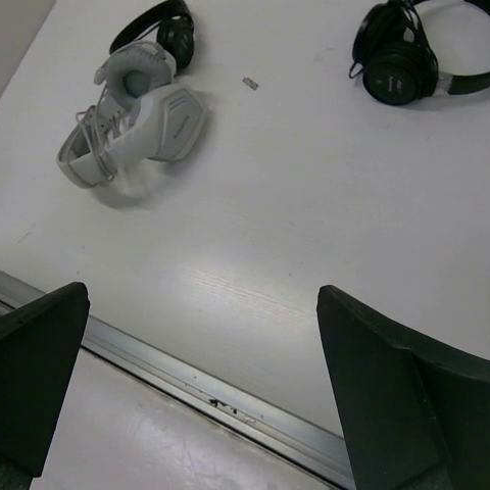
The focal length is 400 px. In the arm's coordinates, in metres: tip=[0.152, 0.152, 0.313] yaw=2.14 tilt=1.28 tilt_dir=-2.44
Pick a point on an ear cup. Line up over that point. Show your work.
Ear cup: at (396, 70)
Spot straight below the gripper: (331, 362)
Error right in the picture ≈ 0.107 m
Error up in the picture ≈ 0.297 m
Picture right, in the arm's axes = (cos(yaw), sin(yaw)) = (cos(2.14), sin(2.14)) = (-0.539, 0.842)
Picture up, in the arm's axes = (-sin(yaw), cos(yaw)) = (-0.842, -0.539)
Move = error right * picture right + error up * picture up = 0.107 * (-0.539, 0.842) + 0.297 * (-0.842, -0.539) = (-0.308, -0.070) m
Target = tip + move = (0.152, 0.152) + (-0.308, -0.070) = (-0.156, 0.082) m
Distance to move = sqrt((-0.308)^2 + (-0.070)^2) = 0.316 m
Lined up before moving (within 0.02 m)? 0.316 >= 0.02, so no
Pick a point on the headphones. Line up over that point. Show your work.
Headphones: at (147, 116)
Spot straight below the gripper: (331, 362)
Error right in the picture ≈ -0.183 m
Error up in the picture ≈ 0.295 m
Picture right, in the arm's axes = (cos(yaw), sin(yaw)) = (cos(2.14), sin(2.14)) = (-0.539, 0.842)
Picture up, in the arm's axes = (-sin(yaw), cos(yaw)) = (-0.842, -0.539)
Move = error right * picture right + error up * picture up = -0.183 * (-0.539, 0.842) + 0.295 * (-0.842, -0.539) = (-0.150, -0.313) m
Target = tip + move = (0.152, 0.152) + (-0.150, -0.313) = (0.002, -0.161) m
Distance to move = sqrt((-0.150)^2 + (-0.313)^2) = 0.347 m
Lined up before moving (within 0.02 m)? 0.347 >= 0.02, so no
